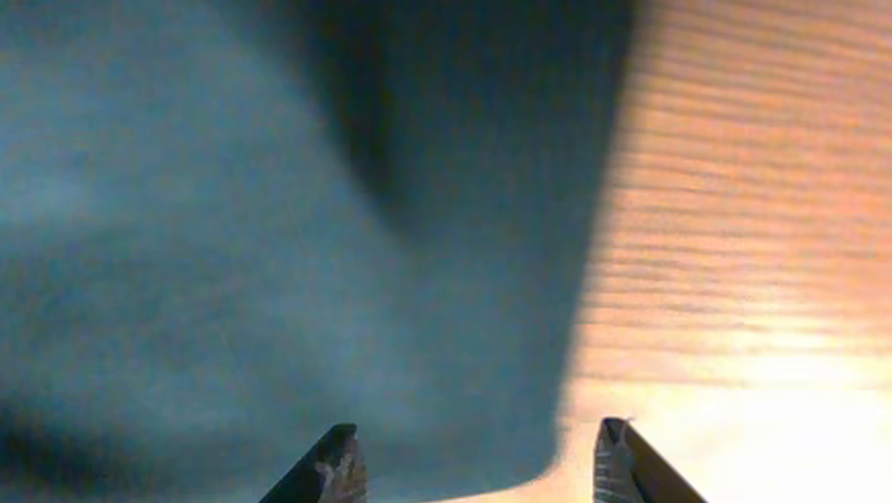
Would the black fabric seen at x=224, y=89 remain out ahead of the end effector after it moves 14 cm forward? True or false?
False
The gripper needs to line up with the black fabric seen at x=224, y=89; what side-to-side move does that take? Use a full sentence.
The side offset from the fingertips to the black fabric seen at x=224, y=89 works out to 52 mm to the left.
